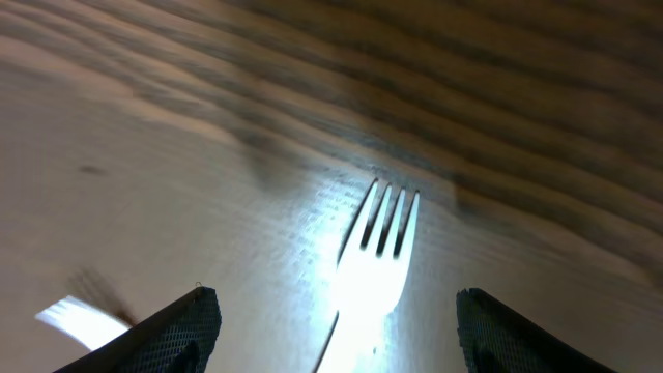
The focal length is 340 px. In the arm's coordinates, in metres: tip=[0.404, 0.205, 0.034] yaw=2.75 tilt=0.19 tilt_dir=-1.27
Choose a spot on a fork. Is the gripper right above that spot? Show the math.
Fork: pixel (371, 270)
Going straight down, the gripper lands at: (343, 242)
Error right in the picture ≈ 0.011 m
Error up in the picture ≈ -0.012 m
Picture right, in the arm's axes = (cos(yaw), sin(yaw)) = (cos(2.75), sin(2.75)) = (-0.924, 0.382)
Picture up, in the arm's axes = (-sin(yaw), cos(yaw)) = (-0.382, -0.924)
Move = error right × picture right + error up × picture up = 0.011 × (-0.924, 0.382) + (-0.012) × (-0.382, -0.924) = (-0.006, 0.015) m
Target = tip + move = (0.404, 0.205) + (-0.006, 0.015) = (0.398, 0.220) m
Distance to move = √((-0.006)² + 0.015²) = 0.016 m
Lined up (within 0.02 m)? 0.016 < 0.02, so yes
